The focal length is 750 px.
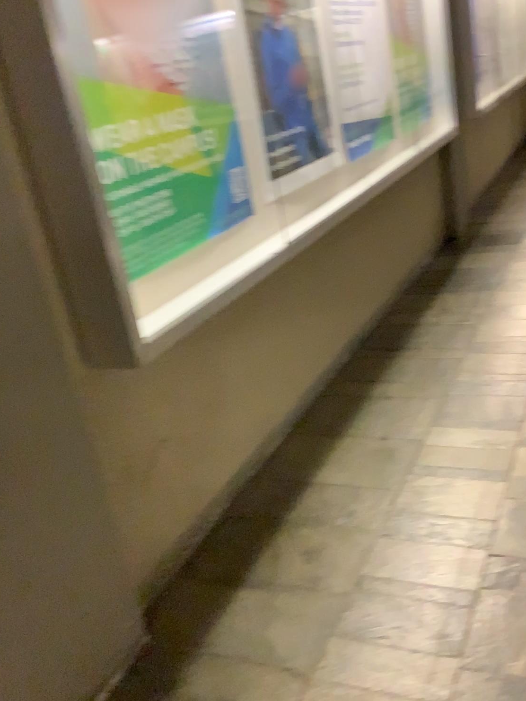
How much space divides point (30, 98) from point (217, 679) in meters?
1.45

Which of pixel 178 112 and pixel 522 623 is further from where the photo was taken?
pixel 178 112

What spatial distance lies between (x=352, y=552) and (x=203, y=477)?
54 cm

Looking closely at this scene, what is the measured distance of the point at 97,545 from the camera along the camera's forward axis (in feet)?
6.05

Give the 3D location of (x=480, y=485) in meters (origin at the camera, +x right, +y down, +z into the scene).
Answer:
(0.71, 0.44, 2.45)

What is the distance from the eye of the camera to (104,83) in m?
1.92

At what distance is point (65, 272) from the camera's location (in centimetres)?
185

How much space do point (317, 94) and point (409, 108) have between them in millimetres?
1395

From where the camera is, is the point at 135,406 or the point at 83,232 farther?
the point at 135,406

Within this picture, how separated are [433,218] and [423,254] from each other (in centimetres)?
32

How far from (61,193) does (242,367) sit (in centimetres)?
107

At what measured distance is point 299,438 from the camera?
2.95m

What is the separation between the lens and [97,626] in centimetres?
183

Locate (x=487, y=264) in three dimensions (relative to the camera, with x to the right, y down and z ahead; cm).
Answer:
(142, -54, 472)

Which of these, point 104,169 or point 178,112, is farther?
point 178,112

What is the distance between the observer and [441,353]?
351 centimetres

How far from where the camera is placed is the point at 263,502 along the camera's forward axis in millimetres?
2568

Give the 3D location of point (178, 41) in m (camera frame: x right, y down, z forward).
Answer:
(-0.25, -0.91, 2.23)

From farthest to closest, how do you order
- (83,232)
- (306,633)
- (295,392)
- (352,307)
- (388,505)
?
(352,307) > (295,392) > (388,505) > (306,633) > (83,232)

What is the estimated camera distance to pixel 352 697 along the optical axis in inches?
67.9

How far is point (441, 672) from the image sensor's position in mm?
1745

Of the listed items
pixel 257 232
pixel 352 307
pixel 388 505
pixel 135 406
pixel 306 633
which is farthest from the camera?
pixel 352 307

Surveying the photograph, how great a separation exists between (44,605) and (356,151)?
8.72 ft
